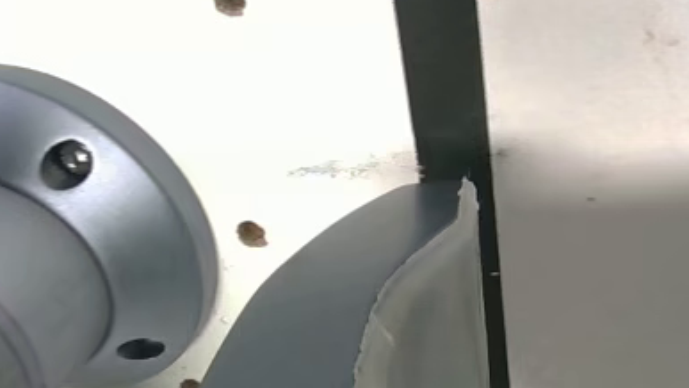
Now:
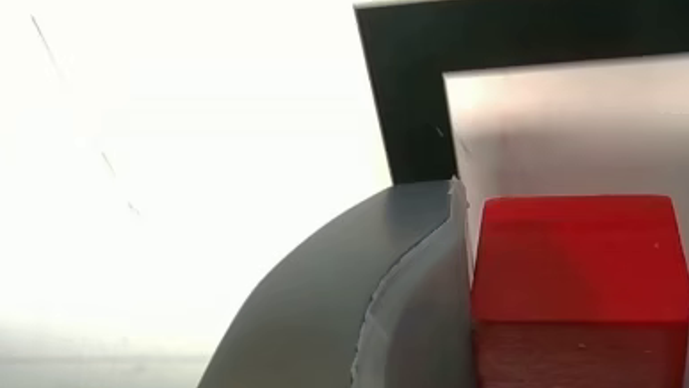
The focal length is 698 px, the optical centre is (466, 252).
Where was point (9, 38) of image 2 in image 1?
out of view
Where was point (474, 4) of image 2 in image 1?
out of view
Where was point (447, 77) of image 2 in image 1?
out of view
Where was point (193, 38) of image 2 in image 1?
out of view
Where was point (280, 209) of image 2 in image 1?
out of view
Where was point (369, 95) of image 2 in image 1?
out of view
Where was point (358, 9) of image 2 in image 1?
out of view
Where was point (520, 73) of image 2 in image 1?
out of view
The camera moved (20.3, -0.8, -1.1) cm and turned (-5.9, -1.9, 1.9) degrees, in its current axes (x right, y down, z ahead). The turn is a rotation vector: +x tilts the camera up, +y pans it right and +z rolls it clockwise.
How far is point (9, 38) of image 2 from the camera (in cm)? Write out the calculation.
In image 1: out of view, so can't triangulate
Depth ≈ 16.9 cm
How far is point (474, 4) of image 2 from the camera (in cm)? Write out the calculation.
In image 1: out of view, so can't triangulate
Depth ≈ 15.3 cm
